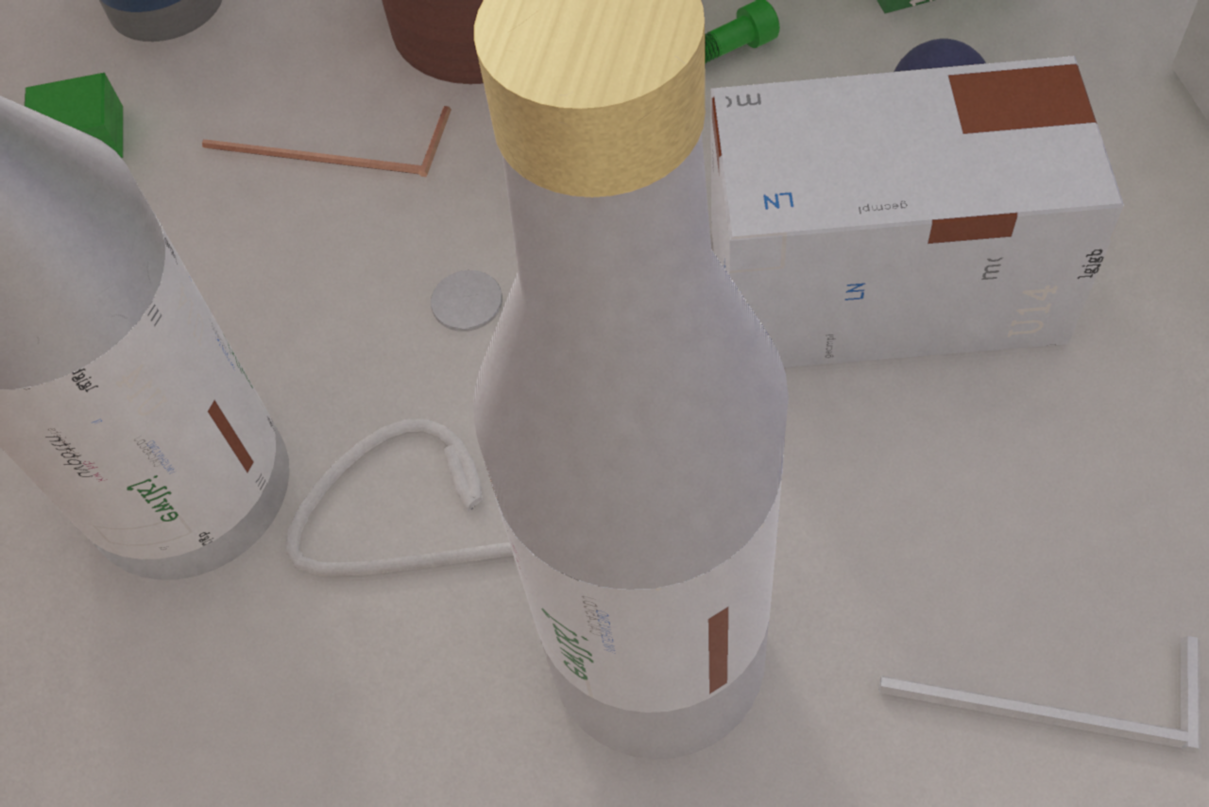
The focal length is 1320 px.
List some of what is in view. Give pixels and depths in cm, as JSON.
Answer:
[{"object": "box", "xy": [912, 208], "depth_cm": 35.7}, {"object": "hex key", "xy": [342, 159], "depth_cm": 46.9}]

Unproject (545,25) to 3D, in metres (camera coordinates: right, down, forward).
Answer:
(-0.008, -0.049, 0.172)

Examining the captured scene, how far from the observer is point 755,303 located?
1.256ft

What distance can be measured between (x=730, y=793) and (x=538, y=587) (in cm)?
10.6

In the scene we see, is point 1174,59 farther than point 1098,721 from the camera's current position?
Yes

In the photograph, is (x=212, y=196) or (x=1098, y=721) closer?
(x=1098, y=721)

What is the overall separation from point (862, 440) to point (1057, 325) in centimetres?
6.9

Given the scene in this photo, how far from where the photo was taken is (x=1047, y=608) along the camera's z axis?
36.7 cm

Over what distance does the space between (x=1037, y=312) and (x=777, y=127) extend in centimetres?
9.7

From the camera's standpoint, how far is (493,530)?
15.43 inches

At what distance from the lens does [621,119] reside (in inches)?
6.54

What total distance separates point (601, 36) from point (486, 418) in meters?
0.09

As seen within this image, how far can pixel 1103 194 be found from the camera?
355 millimetres

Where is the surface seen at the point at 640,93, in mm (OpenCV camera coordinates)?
(5, -39, 164)

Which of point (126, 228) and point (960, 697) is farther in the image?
point (960, 697)

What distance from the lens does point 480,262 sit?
444 millimetres

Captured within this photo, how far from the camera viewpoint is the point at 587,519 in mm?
234

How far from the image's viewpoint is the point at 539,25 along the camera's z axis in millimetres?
172
